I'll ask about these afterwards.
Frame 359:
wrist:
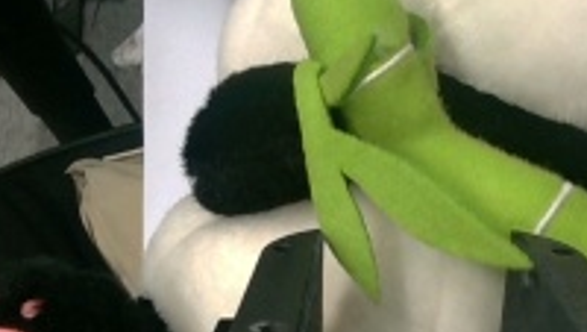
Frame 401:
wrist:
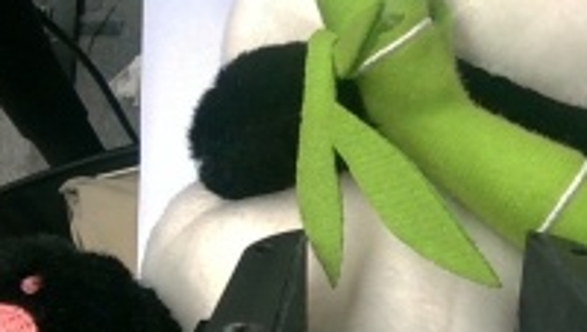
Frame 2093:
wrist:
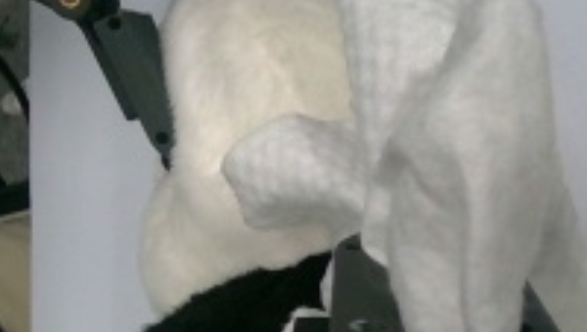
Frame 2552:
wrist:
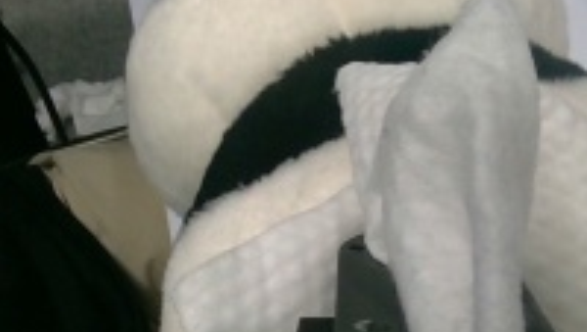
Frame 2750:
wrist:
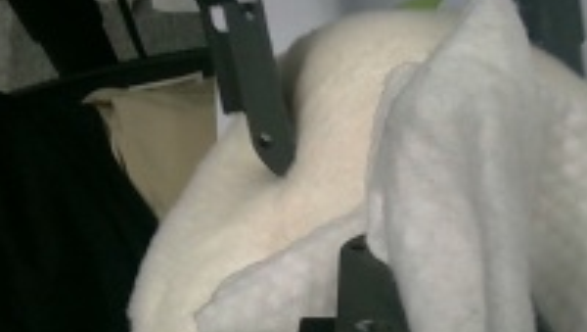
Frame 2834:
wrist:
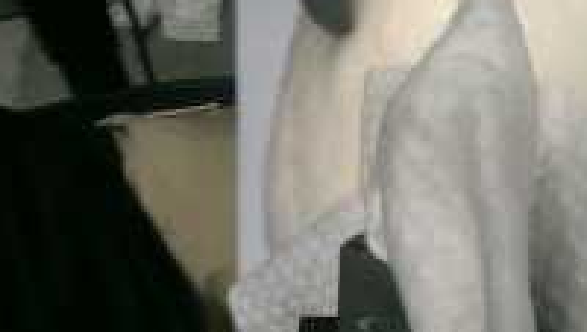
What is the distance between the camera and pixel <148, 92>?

54.0 cm

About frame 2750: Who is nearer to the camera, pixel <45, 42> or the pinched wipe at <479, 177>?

the pinched wipe at <479, 177>

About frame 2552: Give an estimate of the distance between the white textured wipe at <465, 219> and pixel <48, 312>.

32.3 cm

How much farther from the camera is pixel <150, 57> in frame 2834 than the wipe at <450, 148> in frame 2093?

116.4 cm

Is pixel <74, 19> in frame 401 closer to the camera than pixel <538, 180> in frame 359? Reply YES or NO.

NO

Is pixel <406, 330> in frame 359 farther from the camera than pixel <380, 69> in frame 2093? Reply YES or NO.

YES

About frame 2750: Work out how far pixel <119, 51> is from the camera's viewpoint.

120.5 cm

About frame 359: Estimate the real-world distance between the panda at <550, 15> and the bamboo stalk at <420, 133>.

4.0 cm

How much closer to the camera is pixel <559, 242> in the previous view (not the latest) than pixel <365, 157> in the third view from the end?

2.1 cm

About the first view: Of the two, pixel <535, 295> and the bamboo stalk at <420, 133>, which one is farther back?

the bamboo stalk at <420, 133>

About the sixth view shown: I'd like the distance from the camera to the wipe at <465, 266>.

8.0 cm

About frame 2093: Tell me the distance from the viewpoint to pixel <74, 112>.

33.9 cm

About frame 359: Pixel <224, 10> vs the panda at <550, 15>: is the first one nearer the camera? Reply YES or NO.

NO

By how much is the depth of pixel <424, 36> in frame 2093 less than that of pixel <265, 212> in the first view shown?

5.3 cm

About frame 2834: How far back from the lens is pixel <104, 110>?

54.3 cm

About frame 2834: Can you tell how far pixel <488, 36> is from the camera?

9.3 cm

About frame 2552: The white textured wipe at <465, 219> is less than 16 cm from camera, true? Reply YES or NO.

YES

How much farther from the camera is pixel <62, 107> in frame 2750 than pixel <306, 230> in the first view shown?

31.0 cm

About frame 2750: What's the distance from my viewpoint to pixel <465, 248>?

8.1 cm

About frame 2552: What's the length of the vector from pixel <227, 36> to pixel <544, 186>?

10.4 cm

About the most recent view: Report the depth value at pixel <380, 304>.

8.5 cm

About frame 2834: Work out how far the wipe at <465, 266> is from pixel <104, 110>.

49.7 cm

